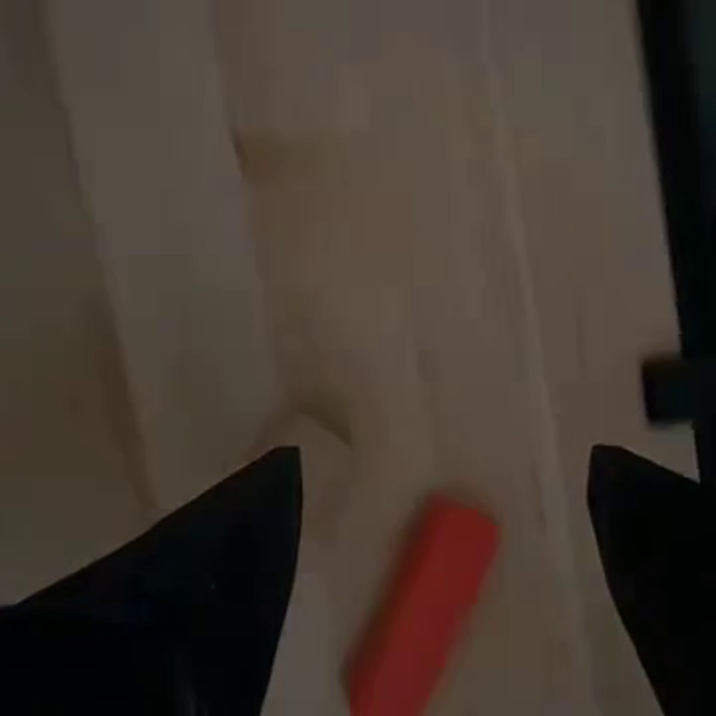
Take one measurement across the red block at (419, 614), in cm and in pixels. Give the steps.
Real span ≈ 2.9 cm
Opposite edges: (389, 600), (459, 632)
Span in pixels = √((459 - 389)² + (632 - 600)²) = 77 px
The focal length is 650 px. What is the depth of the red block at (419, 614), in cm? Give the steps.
Depth = focal length × real span / span in pixels = 650 × 2.9 / 77 = 24.5 cm
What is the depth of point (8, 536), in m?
0.198
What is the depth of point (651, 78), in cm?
24.4
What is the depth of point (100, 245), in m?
0.200
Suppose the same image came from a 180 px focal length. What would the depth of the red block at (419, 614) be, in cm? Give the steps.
Depth = focal length × real span / span in pixels = 180 × 2.9 / 77 = 6.8 cm
